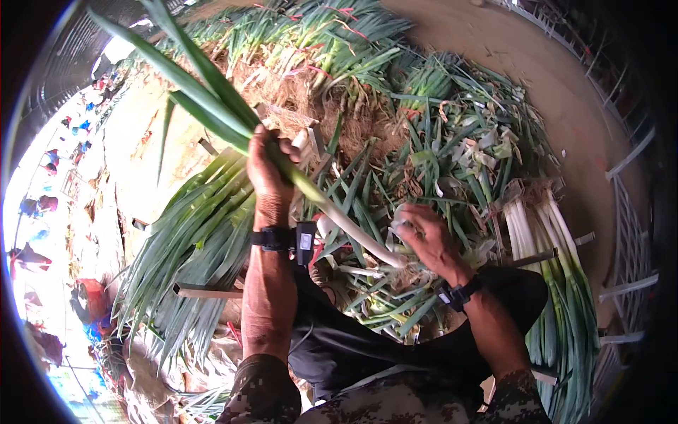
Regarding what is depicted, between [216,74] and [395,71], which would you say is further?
[395,71]

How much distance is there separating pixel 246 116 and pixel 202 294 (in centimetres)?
50.8

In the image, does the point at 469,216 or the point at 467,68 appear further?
the point at 467,68

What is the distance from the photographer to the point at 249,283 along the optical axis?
0.994 feet

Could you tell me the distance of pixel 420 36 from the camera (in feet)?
4.535

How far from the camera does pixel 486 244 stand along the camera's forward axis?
642mm

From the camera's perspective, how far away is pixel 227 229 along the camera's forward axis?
0.557 metres

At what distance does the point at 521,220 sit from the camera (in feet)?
1.694

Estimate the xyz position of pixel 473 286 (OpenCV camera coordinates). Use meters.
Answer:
(0.225, 0.124, 0.287)

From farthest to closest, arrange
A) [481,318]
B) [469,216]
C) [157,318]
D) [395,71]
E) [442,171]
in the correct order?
[395,71]
[442,171]
[469,216]
[157,318]
[481,318]

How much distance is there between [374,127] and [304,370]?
3.366 ft

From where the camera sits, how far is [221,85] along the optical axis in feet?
0.921

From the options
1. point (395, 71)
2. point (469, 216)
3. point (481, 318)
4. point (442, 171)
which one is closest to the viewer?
point (481, 318)

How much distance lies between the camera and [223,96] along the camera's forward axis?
0.282 m

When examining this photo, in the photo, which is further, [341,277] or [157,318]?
[341,277]

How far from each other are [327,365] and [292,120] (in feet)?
2.384

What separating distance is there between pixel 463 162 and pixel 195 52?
95.6 cm

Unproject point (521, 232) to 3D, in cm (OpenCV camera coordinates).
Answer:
(60.8, 7.2, 51.6)

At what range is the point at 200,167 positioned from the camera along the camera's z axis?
1150 millimetres

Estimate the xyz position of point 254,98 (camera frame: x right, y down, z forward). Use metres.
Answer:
(-0.521, -0.723, 1.190)

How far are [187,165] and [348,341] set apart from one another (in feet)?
4.573

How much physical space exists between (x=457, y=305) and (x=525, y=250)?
0.430 metres

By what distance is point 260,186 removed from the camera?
0.312 meters
